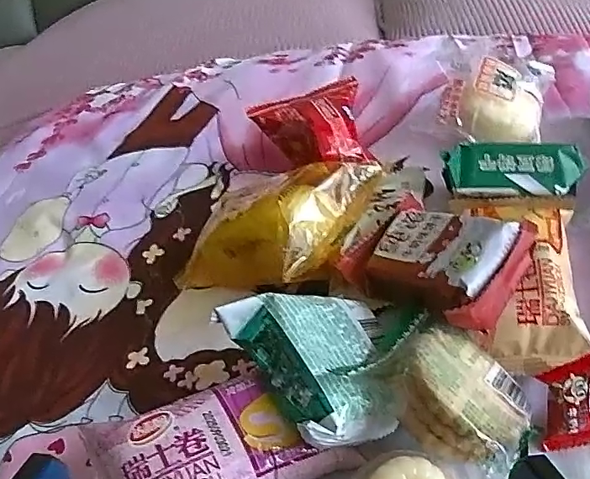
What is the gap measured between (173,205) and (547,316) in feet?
0.780

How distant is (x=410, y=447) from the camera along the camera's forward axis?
185mm

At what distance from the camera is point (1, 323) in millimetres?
289

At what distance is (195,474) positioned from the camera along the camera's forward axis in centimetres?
16.8

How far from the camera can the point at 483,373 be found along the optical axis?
0.182 metres

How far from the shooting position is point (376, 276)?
226 millimetres

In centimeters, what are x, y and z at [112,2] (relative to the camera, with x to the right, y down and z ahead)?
(-36.1, -49.1, 92.4)

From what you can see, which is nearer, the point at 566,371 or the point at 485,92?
the point at 566,371

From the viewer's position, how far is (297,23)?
601mm

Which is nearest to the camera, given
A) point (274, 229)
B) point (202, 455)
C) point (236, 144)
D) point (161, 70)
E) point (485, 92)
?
point (202, 455)

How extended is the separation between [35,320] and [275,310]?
178 millimetres

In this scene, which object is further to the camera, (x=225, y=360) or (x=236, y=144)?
(x=236, y=144)

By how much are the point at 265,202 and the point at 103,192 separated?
0.594 feet

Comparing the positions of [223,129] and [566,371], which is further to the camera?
[223,129]

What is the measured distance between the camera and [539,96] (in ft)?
0.978

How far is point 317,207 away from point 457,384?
9.6 centimetres

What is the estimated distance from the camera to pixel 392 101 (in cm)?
37.7

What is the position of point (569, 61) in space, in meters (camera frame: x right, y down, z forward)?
(0.231, -0.159, 0.379)

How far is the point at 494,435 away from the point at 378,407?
0.144 feet

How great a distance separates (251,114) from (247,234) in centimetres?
12.0

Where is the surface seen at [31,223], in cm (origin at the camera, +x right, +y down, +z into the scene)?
(-20.0, -1.8, 35.9)

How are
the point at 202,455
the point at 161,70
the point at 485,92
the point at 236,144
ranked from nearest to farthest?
1. the point at 202,455
2. the point at 485,92
3. the point at 236,144
4. the point at 161,70

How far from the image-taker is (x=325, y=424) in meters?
0.169
